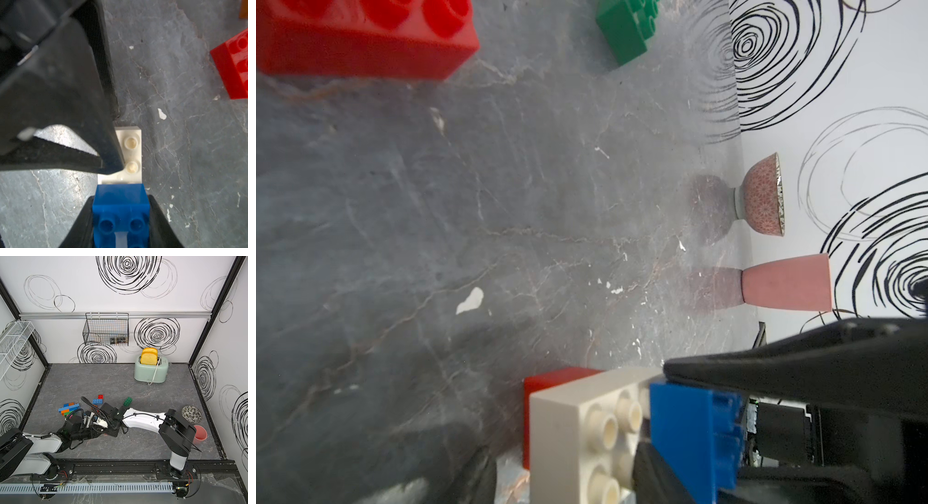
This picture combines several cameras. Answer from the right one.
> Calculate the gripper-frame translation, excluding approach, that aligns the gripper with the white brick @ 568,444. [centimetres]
0.2 cm to the right, 1.5 cm up
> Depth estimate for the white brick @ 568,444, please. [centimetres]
~8.1 cm
